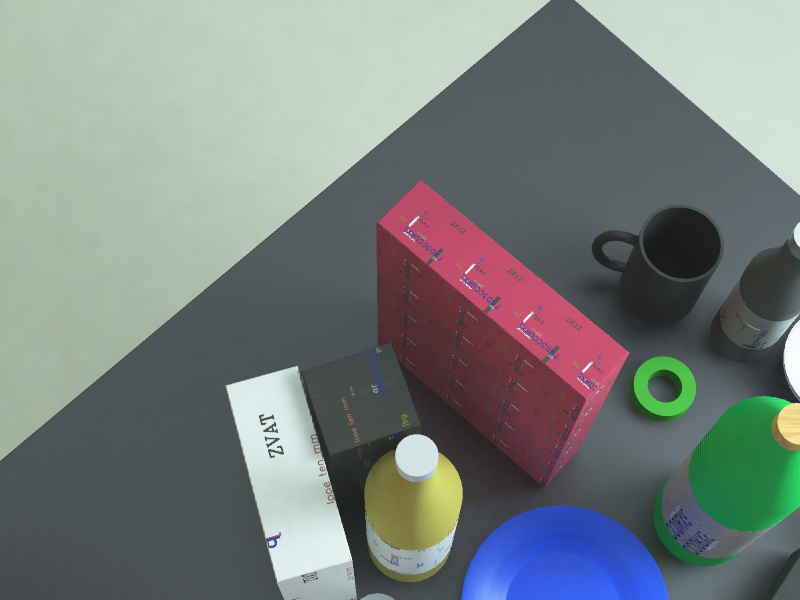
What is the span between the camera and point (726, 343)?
1270 mm

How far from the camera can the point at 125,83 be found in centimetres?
233.5

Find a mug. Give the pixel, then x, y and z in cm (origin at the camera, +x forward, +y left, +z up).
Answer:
[674, 253], at (131.7, -26.5, 4.5)

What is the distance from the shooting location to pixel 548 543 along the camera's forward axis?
1.220 metres

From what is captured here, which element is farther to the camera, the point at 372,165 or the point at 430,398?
the point at 372,165

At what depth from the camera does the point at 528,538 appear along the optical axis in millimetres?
1218

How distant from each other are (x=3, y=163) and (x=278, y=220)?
0.473 metres

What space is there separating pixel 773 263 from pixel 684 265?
18.8 cm

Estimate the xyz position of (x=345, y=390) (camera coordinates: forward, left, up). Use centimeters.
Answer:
(105.6, 4.2, -7.0)

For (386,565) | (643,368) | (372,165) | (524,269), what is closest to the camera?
(524,269)

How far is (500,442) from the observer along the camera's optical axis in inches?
48.79

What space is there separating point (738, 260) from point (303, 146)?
110.6 cm

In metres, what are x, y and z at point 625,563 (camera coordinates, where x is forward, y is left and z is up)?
(1.211, -0.200, -0.234)

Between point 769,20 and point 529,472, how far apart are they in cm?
142.3

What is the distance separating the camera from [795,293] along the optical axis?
1.145 metres

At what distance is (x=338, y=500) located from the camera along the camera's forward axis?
3.889 ft

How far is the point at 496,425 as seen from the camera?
1207mm

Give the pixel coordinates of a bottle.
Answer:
(733, 483)

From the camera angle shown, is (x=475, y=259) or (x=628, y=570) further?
(x=628, y=570)
